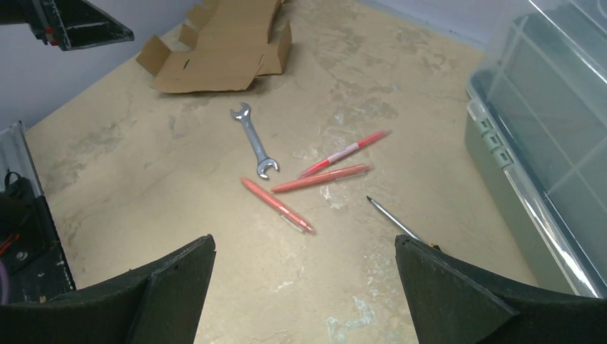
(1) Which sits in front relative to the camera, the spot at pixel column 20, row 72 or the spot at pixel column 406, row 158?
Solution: The spot at pixel column 406, row 158
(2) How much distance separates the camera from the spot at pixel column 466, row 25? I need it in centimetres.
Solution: ~52.5 centimetres
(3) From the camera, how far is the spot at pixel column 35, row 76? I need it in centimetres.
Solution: ~65.4 centimetres
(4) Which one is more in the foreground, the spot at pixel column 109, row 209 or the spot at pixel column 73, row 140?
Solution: The spot at pixel column 109, row 209
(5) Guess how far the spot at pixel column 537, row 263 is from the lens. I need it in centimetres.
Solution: ~30.4 centimetres
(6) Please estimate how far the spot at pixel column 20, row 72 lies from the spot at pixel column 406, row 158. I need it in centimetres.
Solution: ~78.5 centimetres
